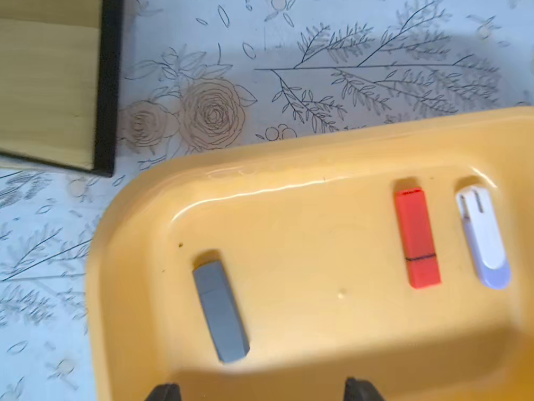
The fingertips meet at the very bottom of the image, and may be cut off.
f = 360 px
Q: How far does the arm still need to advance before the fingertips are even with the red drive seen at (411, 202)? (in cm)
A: 12 cm
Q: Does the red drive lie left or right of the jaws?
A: right
